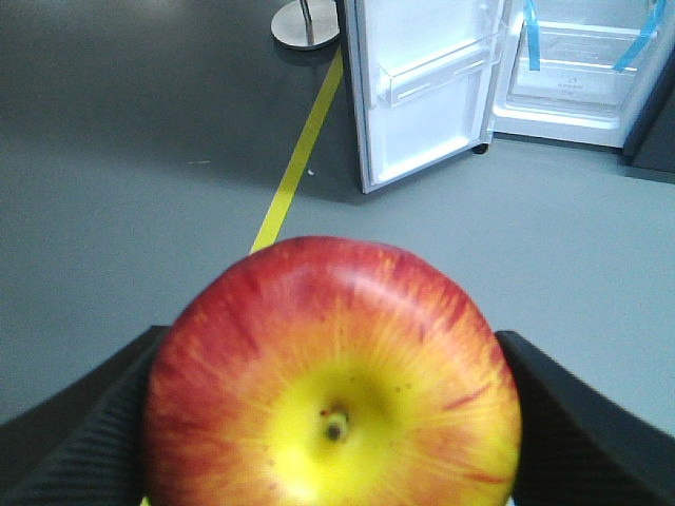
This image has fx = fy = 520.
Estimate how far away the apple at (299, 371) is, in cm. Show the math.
Actual span ≈ 6.7 cm
Endpoints: (151, 371), (509, 371)
Span in the image = 509 - 151 = 358 px
Distance = focal length · actual span / span in the image = 520 · 6.7 / 358 = 9.7 cm
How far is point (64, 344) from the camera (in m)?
1.323
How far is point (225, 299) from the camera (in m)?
0.097
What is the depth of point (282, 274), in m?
0.097
